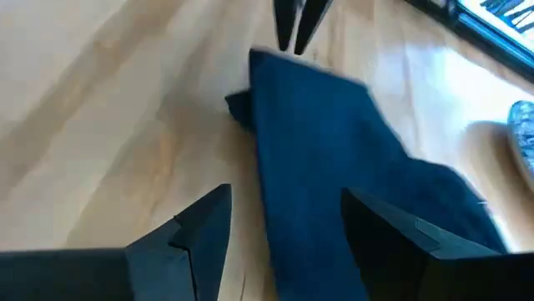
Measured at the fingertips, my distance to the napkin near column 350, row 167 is 8.9 cm.
